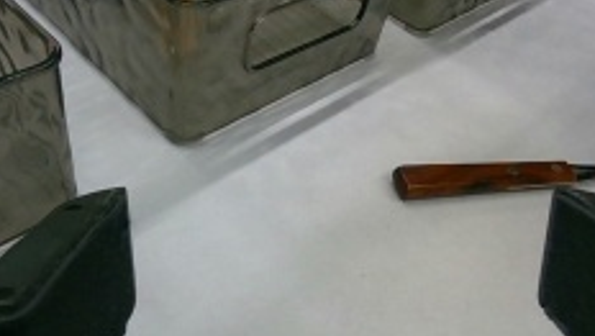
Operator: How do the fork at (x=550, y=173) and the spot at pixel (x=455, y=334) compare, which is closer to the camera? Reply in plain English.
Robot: Of the fork at (x=550, y=173) and the spot at pixel (x=455, y=334), the shallower in depth is the spot at pixel (x=455, y=334).
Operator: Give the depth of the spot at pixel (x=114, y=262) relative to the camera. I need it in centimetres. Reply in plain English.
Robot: Along the camera's viewing axis, the spot at pixel (x=114, y=262) is 8.7 centimetres out.
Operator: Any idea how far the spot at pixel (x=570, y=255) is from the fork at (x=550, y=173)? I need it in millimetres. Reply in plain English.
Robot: The spot at pixel (x=570, y=255) and the fork at (x=550, y=173) are 211 millimetres apart.
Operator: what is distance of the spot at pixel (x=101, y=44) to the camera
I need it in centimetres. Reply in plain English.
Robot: The spot at pixel (x=101, y=44) has a depth from the camera of 27.2 centimetres.
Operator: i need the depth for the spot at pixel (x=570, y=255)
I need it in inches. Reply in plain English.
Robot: The z-distance from the camera to the spot at pixel (x=570, y=255) is 3.5 inches.
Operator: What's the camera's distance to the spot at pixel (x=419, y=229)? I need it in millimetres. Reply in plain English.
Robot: The depth of the spot at pixel (x=419, y=229) is 254 millimetres.
